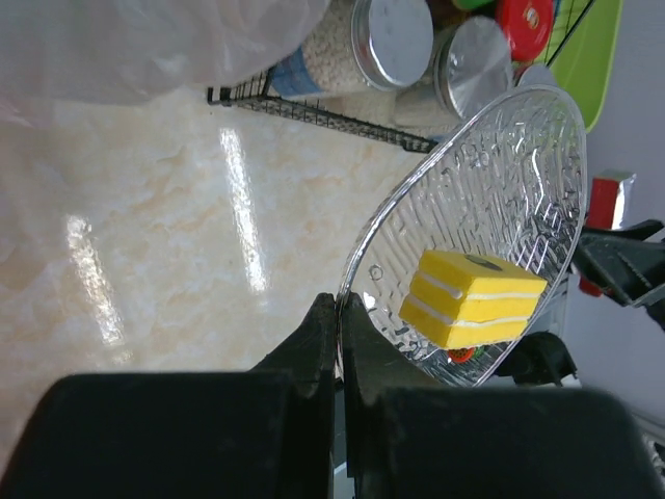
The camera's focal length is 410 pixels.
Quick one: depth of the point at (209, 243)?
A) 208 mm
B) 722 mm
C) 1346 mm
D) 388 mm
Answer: D) 388 mm
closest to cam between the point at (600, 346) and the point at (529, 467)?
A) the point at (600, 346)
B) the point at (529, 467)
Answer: B) the point at (529, 467)
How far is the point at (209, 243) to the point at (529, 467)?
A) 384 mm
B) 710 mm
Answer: A) 384 mm
